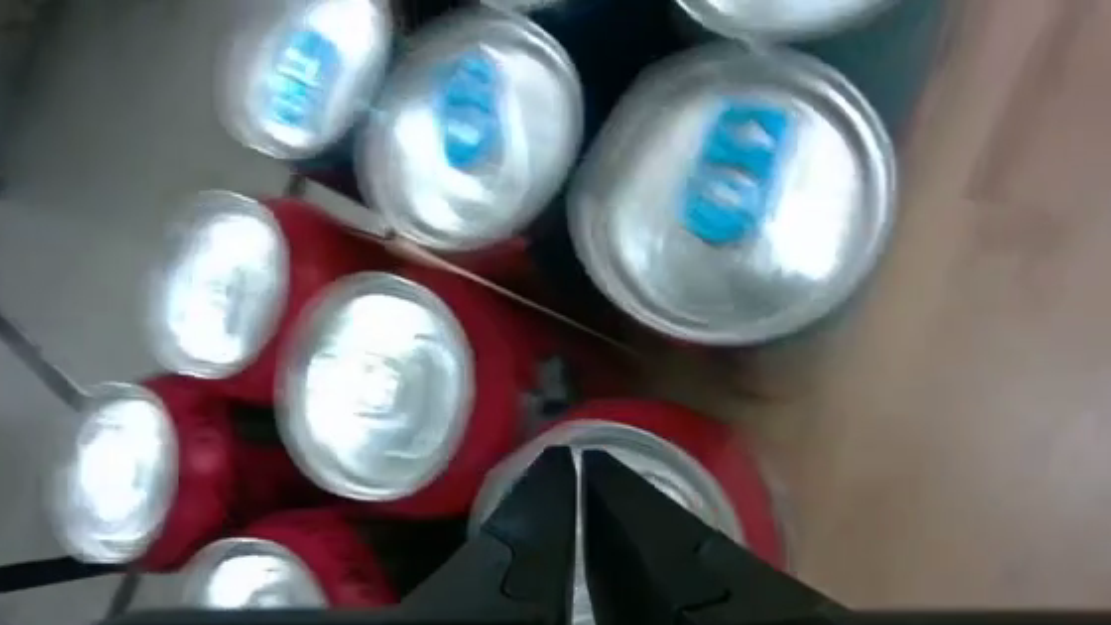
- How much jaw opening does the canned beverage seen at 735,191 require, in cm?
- 5.3 cm
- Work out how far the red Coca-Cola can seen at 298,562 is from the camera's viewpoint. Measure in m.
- 0.160 m
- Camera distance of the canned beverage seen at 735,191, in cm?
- 11.0 cm
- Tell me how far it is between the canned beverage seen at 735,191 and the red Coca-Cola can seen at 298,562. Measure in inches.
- 5.2 in
